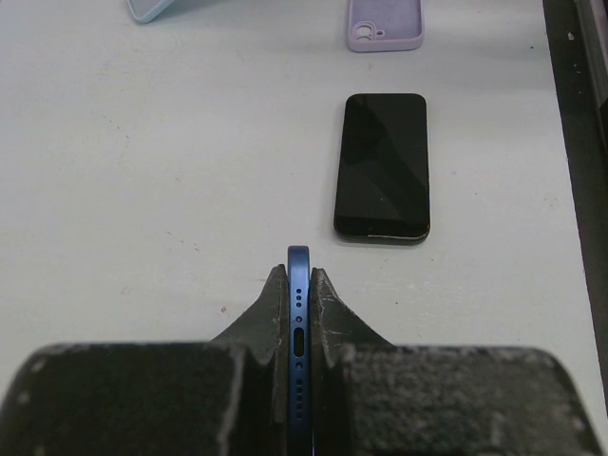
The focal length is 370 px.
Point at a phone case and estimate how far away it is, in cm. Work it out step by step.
Position in the image: (381, 24)
Endpoints: (349, 26), (423, 26)
Span in the image = 423 - 349 = 74 px
Actual span ~ 7.5 cm
Depth = focal length * actual span / span in the image = 370 * 7.5 / 74 = 37.5 cm
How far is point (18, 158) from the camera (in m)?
0.381
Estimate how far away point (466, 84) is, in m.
0.338
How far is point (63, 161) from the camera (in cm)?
36.9
